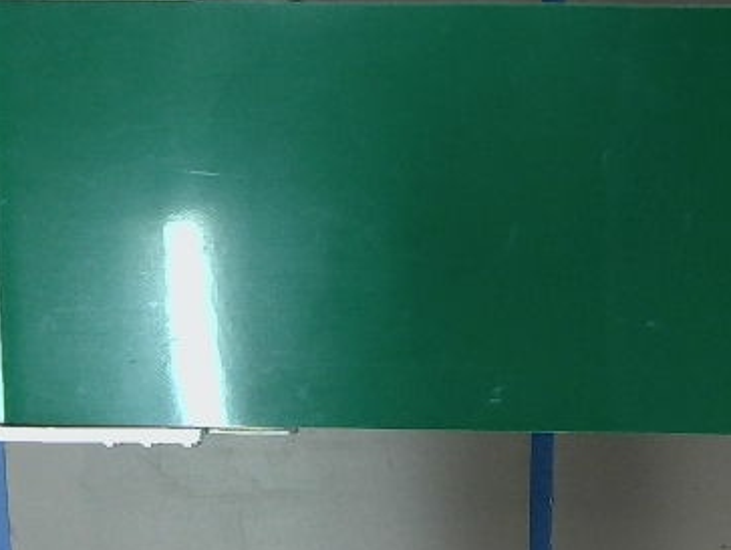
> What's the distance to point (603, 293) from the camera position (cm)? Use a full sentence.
Point (603, 293) sits 32.6 centimeters from the camera.
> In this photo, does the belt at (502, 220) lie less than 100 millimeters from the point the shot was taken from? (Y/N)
N
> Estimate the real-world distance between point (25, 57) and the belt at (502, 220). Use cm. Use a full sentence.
A string stretched from point (25, 57) to the belt at (502, 220) would measure 17.4 centimeters.
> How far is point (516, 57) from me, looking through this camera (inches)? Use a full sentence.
The camera is separated from point (516, 57) by 12.5 inches.
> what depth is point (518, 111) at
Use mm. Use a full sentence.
Point (518, 111) appears at a camera distance of 319 millimeters.
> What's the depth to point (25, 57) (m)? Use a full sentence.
Seen from the camera, point (25, 57) lies at a depth of 0.322 meters.
